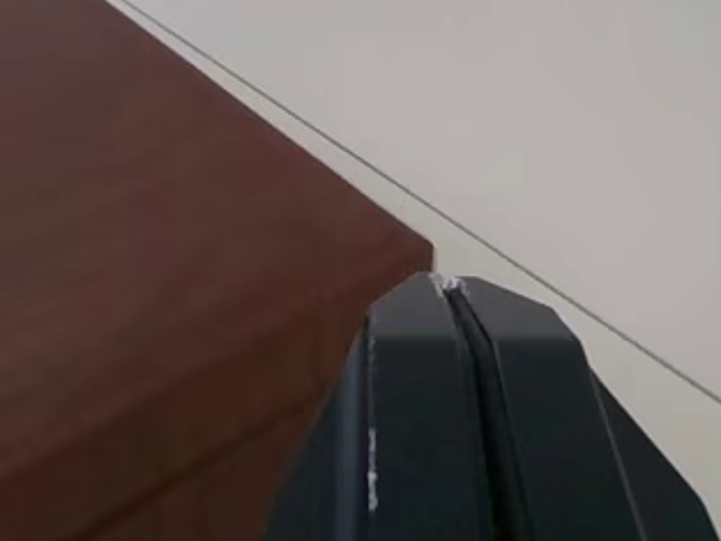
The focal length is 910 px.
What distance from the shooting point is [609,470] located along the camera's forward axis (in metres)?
0.065

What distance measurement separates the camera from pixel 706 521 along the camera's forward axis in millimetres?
66

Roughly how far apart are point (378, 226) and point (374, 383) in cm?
12.2

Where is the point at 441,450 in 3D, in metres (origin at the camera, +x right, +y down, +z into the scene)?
(0.006, 0.013, 0.065)

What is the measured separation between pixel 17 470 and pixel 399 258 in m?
0.082

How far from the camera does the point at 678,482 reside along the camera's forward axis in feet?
0.223

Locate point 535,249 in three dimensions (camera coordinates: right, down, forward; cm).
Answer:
(6.2, -0.7, 32.1)

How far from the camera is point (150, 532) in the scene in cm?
18.9

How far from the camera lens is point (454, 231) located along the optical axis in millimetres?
328

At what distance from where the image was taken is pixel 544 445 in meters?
0.066

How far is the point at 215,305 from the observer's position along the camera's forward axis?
0.173m

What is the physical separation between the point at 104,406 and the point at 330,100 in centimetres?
25.3

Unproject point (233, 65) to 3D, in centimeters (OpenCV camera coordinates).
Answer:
(-5.8, -9.4, 41.0)

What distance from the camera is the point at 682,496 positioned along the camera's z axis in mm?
67

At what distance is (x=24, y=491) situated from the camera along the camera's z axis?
0.500 ft
